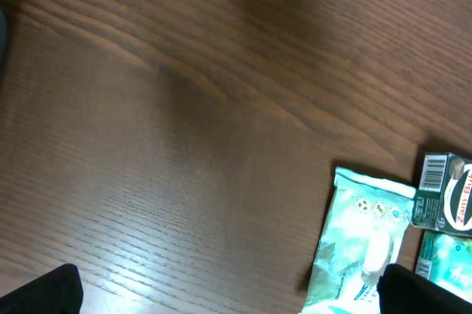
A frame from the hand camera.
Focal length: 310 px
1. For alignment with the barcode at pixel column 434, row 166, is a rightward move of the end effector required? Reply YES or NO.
YES
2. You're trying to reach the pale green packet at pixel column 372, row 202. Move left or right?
Right
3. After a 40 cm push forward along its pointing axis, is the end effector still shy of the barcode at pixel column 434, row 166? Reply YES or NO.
NO
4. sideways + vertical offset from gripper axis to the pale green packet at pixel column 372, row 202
11.6 cm to the right; 5.7 cm down
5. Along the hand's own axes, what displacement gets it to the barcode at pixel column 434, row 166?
17.4 cm to the right; 3.7 cm down; 16.6 cm forward
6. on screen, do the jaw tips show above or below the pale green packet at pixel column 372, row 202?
Below
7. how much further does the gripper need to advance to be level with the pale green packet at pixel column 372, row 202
14.0 cm
